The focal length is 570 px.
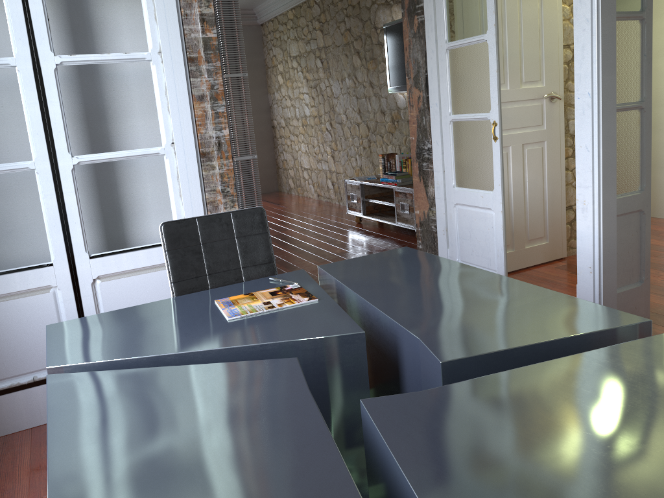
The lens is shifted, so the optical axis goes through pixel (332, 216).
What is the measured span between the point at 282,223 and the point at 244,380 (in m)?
5.60

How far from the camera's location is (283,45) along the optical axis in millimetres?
8825

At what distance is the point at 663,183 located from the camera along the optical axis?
536 cm

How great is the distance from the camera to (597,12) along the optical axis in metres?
2.53

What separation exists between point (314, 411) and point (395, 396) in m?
0.18

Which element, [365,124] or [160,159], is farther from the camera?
[365,124]

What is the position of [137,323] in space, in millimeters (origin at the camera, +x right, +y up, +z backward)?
(-628, -344, -1858)

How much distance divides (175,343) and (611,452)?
1146 millimetres

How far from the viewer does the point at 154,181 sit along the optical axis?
3.04 metres

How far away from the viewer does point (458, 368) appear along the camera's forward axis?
1396 mm

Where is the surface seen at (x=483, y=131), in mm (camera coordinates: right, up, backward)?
(876, 495, -3322)

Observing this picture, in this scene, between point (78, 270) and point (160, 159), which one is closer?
point (78, 270)

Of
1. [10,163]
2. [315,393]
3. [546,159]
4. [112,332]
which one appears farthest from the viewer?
[546,159]

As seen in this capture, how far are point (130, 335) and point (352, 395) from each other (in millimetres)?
700

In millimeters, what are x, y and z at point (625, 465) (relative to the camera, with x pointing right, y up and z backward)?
(483, -409, -946)

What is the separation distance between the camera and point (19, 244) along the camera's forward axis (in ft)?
9.16

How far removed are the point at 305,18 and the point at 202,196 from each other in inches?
228

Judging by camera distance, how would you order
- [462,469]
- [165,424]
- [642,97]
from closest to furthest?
1. [462,469]
2. [165,424]
3. [642,97]

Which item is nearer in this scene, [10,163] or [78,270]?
[10,163]

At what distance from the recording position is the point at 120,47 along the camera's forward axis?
9.46ft

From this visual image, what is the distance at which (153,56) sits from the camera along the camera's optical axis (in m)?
2.62

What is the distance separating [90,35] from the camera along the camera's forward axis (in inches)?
111

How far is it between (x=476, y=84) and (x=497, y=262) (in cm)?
105
